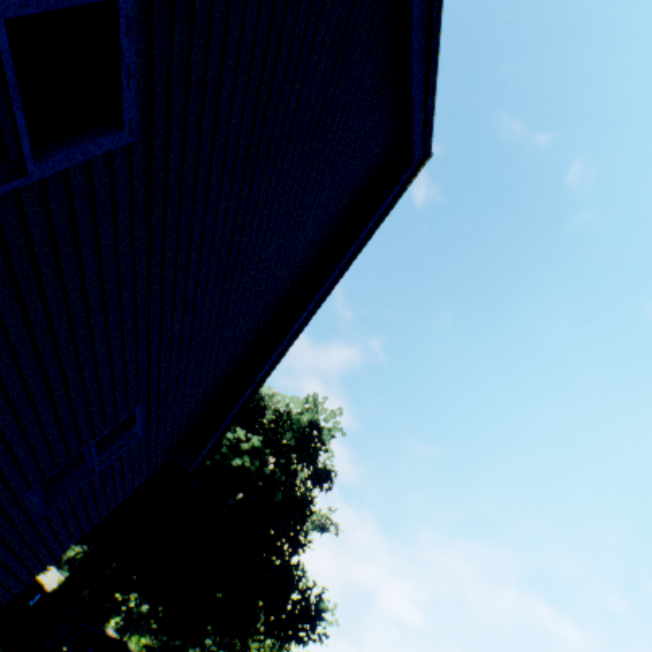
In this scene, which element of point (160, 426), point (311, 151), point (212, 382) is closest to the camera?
point (311, 151)

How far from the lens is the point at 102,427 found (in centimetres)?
624

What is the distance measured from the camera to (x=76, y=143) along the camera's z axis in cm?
329

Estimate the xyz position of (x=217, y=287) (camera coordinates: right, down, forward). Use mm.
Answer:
(-1313, -467, 6250)

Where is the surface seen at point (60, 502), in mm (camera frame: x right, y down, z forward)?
(-3446, 2287, 6656)

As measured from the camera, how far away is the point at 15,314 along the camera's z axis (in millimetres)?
3774

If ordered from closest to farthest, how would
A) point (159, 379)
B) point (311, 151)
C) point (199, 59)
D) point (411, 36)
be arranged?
point (199, 59) < point (411, 36) < point (311, 151) < point (159, 379)

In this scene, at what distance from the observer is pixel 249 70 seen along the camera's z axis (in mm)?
4111

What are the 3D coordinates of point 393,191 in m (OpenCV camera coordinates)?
(1.05, -2.10, 8.14)

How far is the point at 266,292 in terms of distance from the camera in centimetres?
772

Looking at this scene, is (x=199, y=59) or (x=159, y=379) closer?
(x=199, y=59)

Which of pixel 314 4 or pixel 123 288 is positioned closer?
pixel 314 4

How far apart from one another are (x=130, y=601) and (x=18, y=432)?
288 ft

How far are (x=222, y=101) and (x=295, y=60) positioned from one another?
0.87 m

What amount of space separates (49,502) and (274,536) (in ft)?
93.1

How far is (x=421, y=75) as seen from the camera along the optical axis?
5898 mm

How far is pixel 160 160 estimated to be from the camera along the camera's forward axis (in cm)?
396

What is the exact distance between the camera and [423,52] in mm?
5520

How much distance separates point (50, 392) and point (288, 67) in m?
3.64

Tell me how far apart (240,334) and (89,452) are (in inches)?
106

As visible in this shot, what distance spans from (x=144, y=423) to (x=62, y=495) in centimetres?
135

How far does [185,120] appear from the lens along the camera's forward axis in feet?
12.8

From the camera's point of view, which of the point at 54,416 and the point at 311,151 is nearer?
the point at 54,416
